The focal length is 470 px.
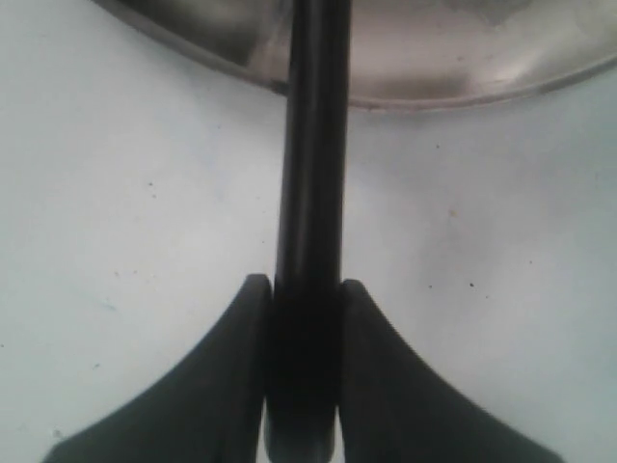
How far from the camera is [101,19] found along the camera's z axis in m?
0.13

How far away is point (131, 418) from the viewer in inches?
2.61

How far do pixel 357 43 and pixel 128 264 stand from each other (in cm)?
9.6

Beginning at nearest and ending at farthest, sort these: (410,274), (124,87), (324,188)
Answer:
(324,188)
(124,87)
(410,274)

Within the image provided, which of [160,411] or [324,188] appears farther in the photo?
[324,188]

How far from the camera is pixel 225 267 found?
6.05 inches

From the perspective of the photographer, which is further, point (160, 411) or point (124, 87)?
point (124, 87)

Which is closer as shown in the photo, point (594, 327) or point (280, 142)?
point (280, 142)

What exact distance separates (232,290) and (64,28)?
8.9 cm

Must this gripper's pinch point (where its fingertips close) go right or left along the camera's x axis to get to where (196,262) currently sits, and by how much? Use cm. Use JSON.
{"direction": "left", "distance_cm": 3.5}

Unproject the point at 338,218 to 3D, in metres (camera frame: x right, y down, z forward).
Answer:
(0.007, 0.002, 0.109)

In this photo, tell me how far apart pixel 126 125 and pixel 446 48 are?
9.5 cm

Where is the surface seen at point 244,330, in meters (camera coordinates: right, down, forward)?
(-0.013, 0.024, 0.096)

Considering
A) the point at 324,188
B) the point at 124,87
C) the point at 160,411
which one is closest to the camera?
the point at 160,411

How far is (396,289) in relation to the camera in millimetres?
165

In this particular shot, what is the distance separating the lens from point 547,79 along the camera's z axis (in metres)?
0.15

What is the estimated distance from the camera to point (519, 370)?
0.598ft

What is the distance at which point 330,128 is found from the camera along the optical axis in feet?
0.35

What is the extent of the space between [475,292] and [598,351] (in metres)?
0.06

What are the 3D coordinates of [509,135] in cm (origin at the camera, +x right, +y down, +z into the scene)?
(6.4, -2.4, 15.2)

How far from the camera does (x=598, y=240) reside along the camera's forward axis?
168mm

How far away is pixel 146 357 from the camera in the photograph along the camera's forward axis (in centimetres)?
16.0

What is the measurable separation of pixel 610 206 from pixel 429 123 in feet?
0.24

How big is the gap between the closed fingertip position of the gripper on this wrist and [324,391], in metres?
0.02

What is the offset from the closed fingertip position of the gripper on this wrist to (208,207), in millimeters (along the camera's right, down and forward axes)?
(-30, -33, 26)

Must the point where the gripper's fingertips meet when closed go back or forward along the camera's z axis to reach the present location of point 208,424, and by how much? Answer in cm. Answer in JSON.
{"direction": "back", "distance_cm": 5.4}

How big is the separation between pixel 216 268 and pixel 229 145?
41mm
